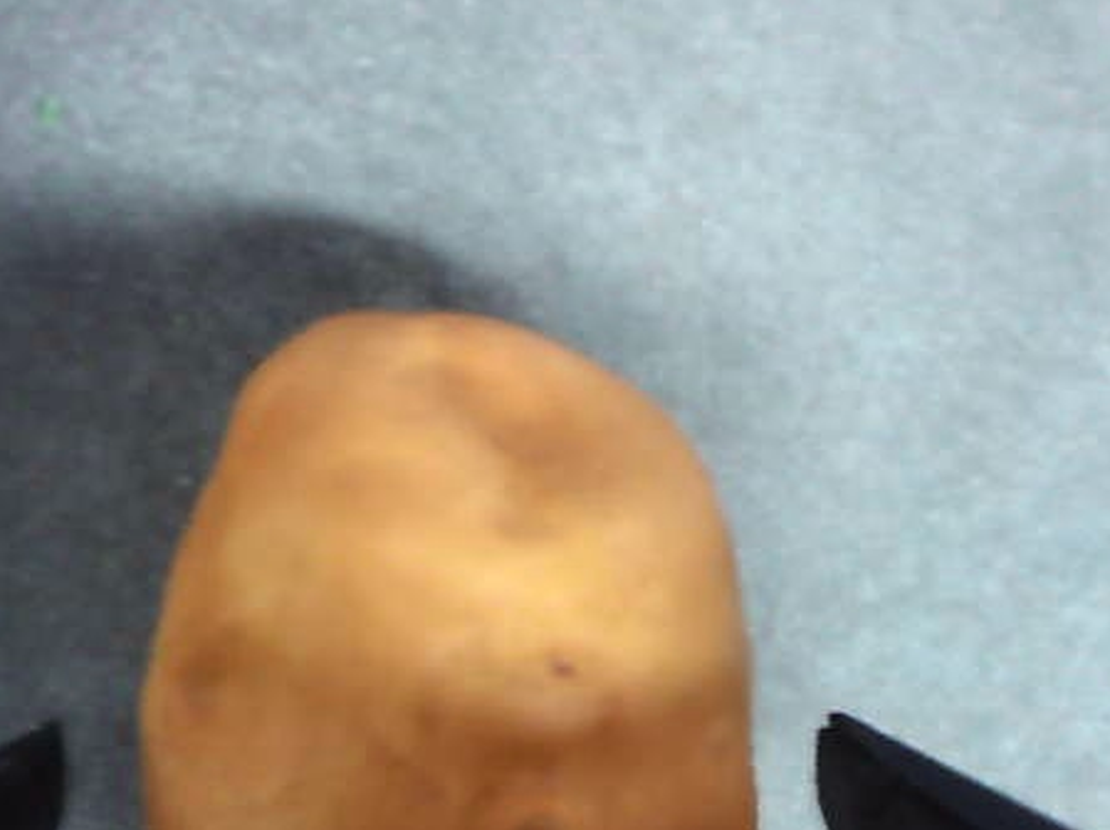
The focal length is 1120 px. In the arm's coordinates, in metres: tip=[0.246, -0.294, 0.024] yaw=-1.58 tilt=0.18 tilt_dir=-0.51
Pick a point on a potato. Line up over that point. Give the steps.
Potato: pixel (451, 727)
Where the gripper would land: (443, 756)
Error right in the picture: about -0.002 m
Error up in the picture: about 0.019 m
Picture right, in the arm's axes = (cos(yaw), sin(yaw)) = (cos(-1.58), sin(-1.58)) = (-0.009, -1.000)
Picture up, in the arm's axes = (-sin(yaw), cos(yaw)) = (1.000, -0.009)
Move = error right * picture right + error up * picture up = -0.002 * (-0.009, -1.000) + 0.019 * (1.000, -0.009) = (0.019, 0.002) m
Target = tip + move = (0.246, -0.294) + (0.019, 0.002) = (0.265, -0.292) m
Distance to move = sqrt(0.019^2 + 0.002^2) = 0.019 m
Lined up to begin with (within 0.02 m)? 0.019 < 0.02, so yes
